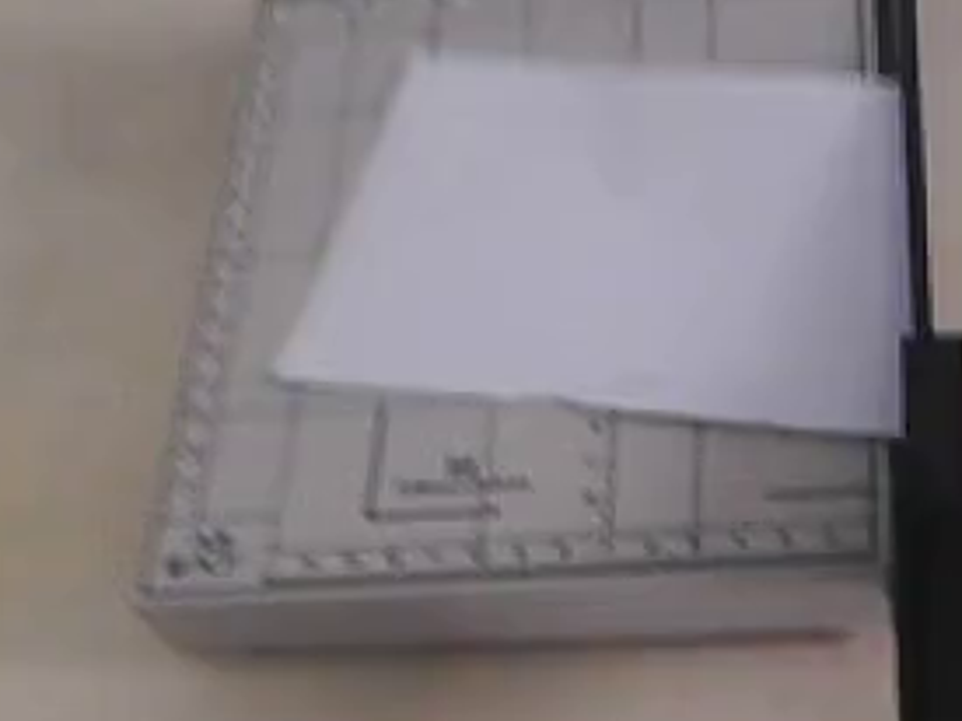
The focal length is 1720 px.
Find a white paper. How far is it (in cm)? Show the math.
Pixel: (631, 239)
Endpoints: (352, 207), (899, 260)
Apparent span = sqrt((899 - 352)**2 + (260 - 207)**2) = 550 px
True span ~ 14.4 cm
Depth = focal length * true span / apparent span = 1720 * 14.4 / 550 = 45.0 cm
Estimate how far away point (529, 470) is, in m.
0.40
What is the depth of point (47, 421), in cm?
48.5
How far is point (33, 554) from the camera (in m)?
0.46
